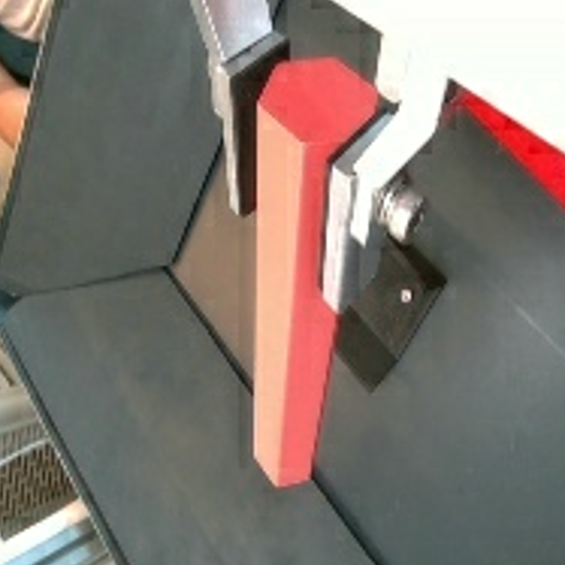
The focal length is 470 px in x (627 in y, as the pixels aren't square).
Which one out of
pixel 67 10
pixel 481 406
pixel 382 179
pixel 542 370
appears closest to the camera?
pixel 382 179

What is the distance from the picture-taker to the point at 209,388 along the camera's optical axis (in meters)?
0.578

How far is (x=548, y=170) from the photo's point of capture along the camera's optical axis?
0.364 meters

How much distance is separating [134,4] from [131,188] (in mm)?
160

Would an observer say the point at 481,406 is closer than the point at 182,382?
Yes

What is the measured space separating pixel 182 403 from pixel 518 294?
1.242 feet

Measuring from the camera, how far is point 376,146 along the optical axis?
4.40 inches

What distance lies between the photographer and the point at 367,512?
50.8cm

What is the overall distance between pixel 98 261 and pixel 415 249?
41.2 centimetres

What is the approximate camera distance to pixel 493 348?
17.12 inches

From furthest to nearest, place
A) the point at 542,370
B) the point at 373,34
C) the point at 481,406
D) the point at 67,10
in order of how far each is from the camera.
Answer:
1. the point at 67,10
2. the point at 373,34
3. the point at 481,406
4. the point at 542,370

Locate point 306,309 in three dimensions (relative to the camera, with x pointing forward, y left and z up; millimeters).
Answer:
(149, -8, -7)

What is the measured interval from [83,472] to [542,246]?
1.684 ft

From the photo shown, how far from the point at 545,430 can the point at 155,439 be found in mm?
412

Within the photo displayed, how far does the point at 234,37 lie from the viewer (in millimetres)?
130

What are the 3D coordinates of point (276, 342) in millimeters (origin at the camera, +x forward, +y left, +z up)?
(163, 2, -16)

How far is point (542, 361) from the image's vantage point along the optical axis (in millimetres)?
414

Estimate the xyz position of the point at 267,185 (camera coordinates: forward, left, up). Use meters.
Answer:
(0.133, 0.004, 0.020)

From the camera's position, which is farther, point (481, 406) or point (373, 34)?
point (373, 34)

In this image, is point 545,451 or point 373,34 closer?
point 545,451

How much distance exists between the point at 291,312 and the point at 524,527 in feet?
1.279

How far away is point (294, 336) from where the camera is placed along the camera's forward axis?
0.508 ft

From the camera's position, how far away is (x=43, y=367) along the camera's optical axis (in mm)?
590
